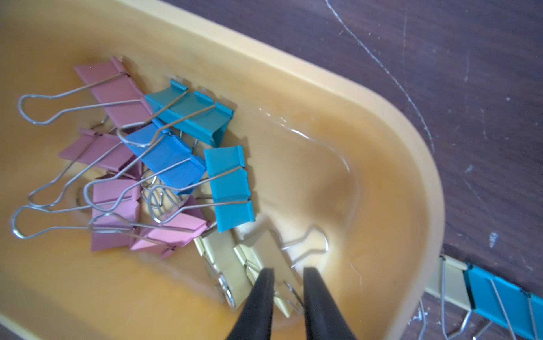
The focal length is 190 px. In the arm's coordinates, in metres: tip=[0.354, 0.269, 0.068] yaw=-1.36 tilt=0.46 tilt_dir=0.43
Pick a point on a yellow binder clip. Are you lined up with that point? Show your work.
Yellow binder clip: pixel (264, 250)
Spot straight below the gripper: (286, 243)
Error right in the image ≈ -0.016 m
Error up in the image ≈ -0.002 m
Image right, in the arm's axes = (cos(yaw), sin(yaw)) = (cos(-1.36), sin(-1.36)) = (0.209, -0.978)
Image up, in the arm's axes = (-sin(yaw), cos(yaw)) = (0.978, 0.209)
Move = error right × image right + error up × image up = -0.016 × (0.209, -0.978) + (-0.002) × (0.978, 0.209) = (-0.005, 0.015) m
Goal = tip + move = (0.354, 0.269) + (-0.005, 0.015) = (0.349, 0.284) m
Length of the move = √((-0.005)² + 0.015²) = 0.016 m
Lined up (within 0.02 m)? 0.016 < 0.02, so yes
